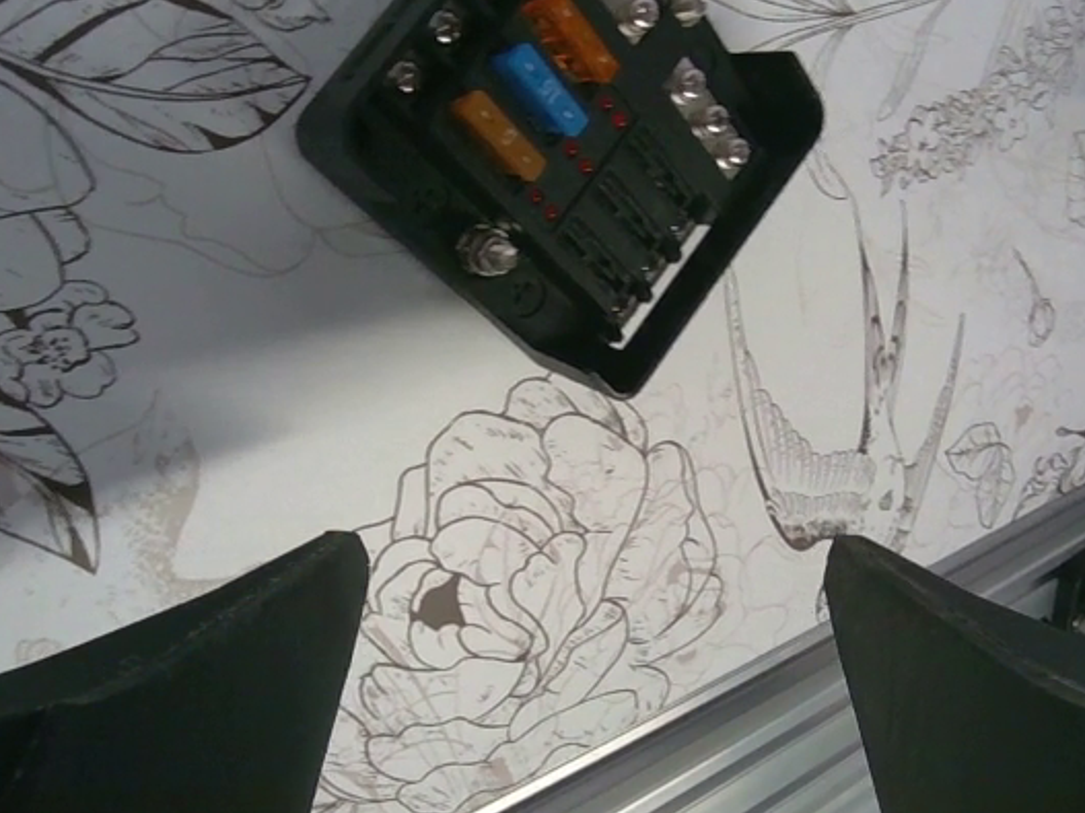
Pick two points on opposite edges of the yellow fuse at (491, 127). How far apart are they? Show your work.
Real size ≈ 1.9 cm
Edges: (465, 97), (536, 177)
Size in pixels = √((536 - 465)² + (177 - 97)²) = 107 px
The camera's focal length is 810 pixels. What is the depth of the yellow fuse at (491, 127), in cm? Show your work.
Depth = focal length · real size / size in pixels = 810 · 1.9 / 107 = 14.4 cm
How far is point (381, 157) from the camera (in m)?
0.15
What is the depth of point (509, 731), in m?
0.24
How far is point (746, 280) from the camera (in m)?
0.24
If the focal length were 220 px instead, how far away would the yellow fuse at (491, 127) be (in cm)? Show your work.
Depth = focal length · real size / size in pixels = 220 · 1.9 / 107 = 3.9 cm
